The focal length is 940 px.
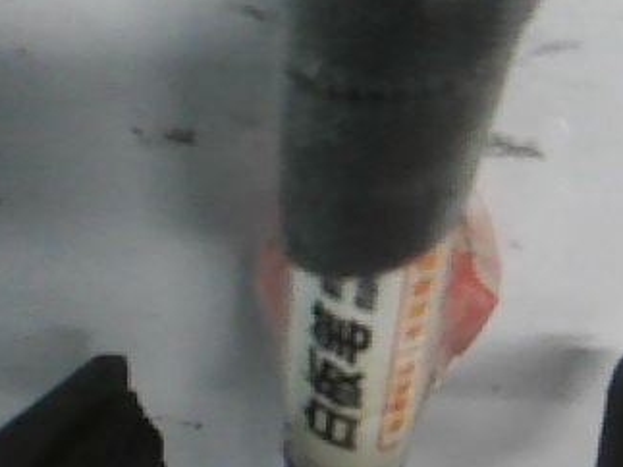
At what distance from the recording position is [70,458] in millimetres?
98

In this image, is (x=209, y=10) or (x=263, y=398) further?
(x=263, y=398)

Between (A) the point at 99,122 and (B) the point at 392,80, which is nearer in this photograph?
(B) the point at 392,80

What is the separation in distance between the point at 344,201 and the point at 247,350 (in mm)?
64

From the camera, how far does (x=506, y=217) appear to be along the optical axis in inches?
4.61

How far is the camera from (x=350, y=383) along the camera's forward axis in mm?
94

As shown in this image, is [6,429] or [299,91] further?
[6,429]

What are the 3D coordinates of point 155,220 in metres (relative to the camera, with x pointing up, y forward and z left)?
(0.002, 0.125, 0.020)

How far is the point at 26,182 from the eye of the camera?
0.123 meters

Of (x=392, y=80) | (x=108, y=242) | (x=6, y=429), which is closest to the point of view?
(x=392, y=80)

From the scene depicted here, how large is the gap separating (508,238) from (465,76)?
0.160 ft

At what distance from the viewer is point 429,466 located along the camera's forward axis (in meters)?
0.161

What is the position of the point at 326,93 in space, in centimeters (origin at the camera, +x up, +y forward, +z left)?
(1.1, 7.6, -0.1)

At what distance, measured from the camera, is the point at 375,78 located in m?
0.073

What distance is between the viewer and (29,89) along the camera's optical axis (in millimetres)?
112

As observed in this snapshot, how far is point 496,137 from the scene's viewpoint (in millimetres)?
108

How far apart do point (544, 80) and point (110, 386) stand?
60 millimetres

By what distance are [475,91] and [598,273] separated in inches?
2.16

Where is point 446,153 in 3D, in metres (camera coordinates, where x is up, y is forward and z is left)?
(0.007, 0.079, -0.011)

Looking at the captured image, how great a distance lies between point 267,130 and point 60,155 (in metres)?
0.027

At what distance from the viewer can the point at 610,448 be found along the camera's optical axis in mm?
115

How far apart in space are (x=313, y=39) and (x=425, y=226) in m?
0.020

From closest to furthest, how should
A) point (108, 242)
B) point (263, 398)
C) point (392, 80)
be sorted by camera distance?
point (392, 80), point (108, 242), point (263, 398)
